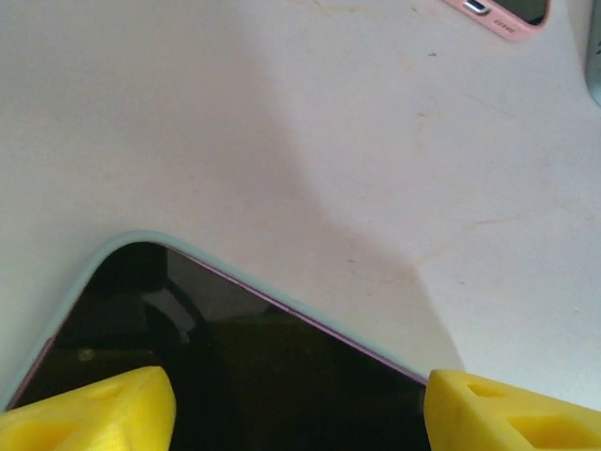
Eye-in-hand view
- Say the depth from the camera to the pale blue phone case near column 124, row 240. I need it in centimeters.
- around 10.2 cm
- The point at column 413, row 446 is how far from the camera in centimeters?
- around 13.5 cm
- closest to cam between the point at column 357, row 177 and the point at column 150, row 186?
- the point at column 150, row 186
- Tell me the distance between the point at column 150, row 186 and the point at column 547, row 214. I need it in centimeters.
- around 16.1 cm
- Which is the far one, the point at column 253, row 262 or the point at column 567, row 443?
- the point at column 253, row 262
